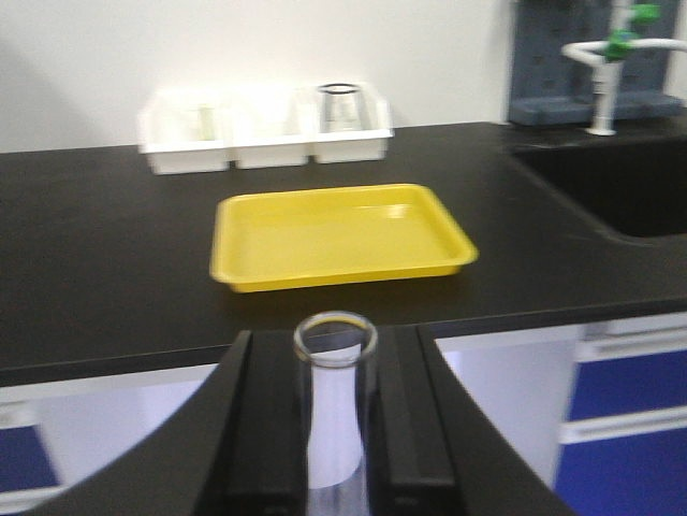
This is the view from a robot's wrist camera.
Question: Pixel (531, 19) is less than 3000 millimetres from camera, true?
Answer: yes

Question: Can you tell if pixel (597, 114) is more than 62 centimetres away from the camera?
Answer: yes

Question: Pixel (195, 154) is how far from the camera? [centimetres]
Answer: 102.0

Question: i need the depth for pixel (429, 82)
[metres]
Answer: 1.252

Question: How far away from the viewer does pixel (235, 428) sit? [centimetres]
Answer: 8.7

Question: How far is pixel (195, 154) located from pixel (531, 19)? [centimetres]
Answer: 80.1

